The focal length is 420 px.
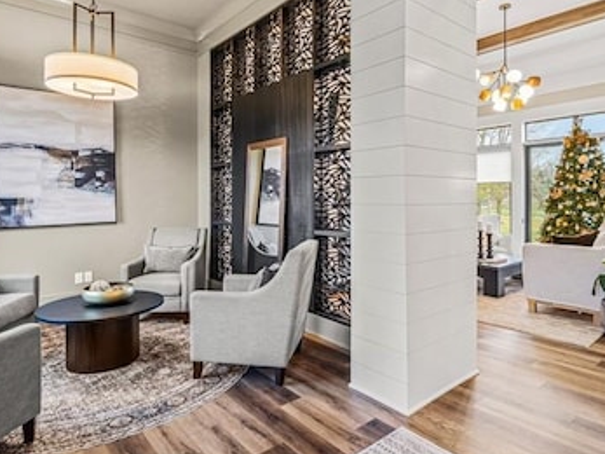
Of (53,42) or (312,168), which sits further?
(53,42)

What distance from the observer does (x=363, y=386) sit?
2.63 meters

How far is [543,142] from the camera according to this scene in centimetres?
685

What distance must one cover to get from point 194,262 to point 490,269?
10.9 ft

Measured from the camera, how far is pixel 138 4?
15.0ft

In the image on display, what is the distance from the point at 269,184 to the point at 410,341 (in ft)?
7.14

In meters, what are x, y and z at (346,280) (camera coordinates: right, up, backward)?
(0.36, -0.41, -3.38)

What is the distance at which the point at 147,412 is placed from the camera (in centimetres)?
241

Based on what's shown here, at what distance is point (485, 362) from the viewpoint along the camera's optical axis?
3.06 meters

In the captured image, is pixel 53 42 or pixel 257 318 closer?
pixel 257 318

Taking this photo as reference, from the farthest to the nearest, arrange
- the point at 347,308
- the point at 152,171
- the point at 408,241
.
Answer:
the point at 152,171 > the point at 347,308 > the point at 408,241

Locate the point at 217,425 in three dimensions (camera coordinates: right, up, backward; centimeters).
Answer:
(-44, -103, -229)

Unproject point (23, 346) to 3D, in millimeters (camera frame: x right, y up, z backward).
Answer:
(-1246, -526, -1950)

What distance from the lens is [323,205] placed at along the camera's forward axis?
3509 mm

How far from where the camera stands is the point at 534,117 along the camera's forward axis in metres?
6.86

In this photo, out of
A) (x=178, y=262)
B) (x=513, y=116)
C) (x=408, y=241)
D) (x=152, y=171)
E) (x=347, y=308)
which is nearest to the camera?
(x=408, y=241)

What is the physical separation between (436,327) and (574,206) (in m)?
4.14

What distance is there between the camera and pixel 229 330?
2.64 meters

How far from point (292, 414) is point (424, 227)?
128cm

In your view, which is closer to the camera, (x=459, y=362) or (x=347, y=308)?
(x=459, y=362)

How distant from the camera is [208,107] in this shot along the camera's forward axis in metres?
5.25

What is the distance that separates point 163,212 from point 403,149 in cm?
379

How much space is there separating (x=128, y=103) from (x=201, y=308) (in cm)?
330
